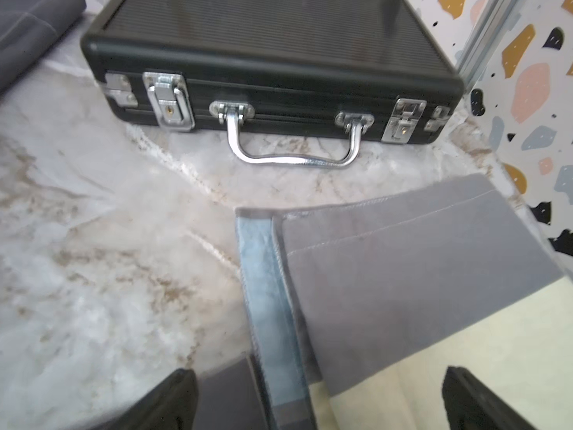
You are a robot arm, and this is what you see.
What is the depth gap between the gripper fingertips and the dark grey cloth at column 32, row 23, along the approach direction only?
0.232 metres or so.
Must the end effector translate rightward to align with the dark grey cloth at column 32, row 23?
no
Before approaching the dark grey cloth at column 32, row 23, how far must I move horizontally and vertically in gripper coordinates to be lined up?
The gripper should go 0.270 metres left and 0.141 metres up.
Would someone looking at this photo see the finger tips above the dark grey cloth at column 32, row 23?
No.
